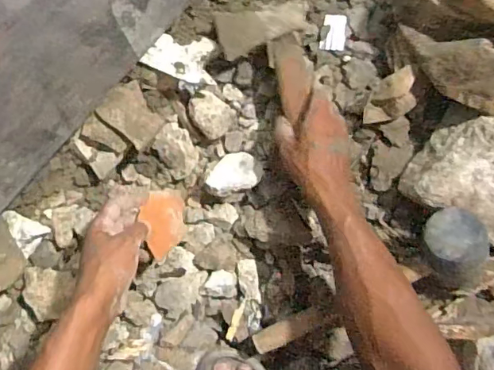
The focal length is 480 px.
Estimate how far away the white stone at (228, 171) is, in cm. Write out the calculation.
Edges: (204, 179), (259, 179)
Physical size ≈ 6.9 cm
Size in pixels = 259 − 204 = 55 px
Distance = focal length × physical size / size in pixels = 480 × 6.9 / 55 = 60.2 cm
